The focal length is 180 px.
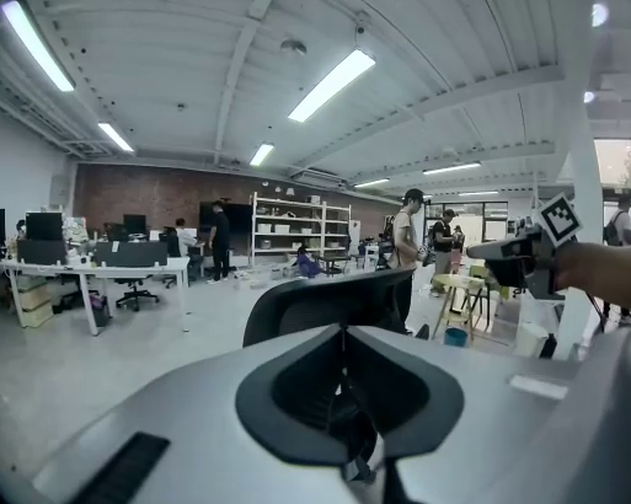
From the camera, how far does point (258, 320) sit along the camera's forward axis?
10.00 inches

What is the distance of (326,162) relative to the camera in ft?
14.544

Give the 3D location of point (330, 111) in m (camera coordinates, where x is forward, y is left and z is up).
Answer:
(2.279, -0.172, 2.055)

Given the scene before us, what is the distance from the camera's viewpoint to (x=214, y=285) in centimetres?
361.3

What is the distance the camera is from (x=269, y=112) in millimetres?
2367

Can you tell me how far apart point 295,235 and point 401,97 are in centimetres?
399.9

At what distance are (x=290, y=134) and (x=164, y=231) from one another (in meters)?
3.169

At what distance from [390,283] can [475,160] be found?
419.8cm

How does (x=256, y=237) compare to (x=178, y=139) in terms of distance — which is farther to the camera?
(x=256, y=237)

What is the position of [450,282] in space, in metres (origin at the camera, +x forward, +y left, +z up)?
(1.880, -1.595, -0.393)

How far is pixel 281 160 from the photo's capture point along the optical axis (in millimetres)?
4514

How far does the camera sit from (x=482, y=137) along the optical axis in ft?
6.754

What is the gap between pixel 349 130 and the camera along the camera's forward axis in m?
2.801

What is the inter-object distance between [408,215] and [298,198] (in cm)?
381.2

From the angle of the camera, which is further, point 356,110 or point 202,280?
point 202,280

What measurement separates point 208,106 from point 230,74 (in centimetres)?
112.0

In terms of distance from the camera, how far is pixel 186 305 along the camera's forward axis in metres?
2.616

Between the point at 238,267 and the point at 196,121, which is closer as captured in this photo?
the point at 196,121

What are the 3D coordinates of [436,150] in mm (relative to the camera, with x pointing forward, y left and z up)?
(2970, -2418, 2048)

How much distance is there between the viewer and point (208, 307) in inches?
104.05

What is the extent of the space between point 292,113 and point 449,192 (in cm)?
477.2
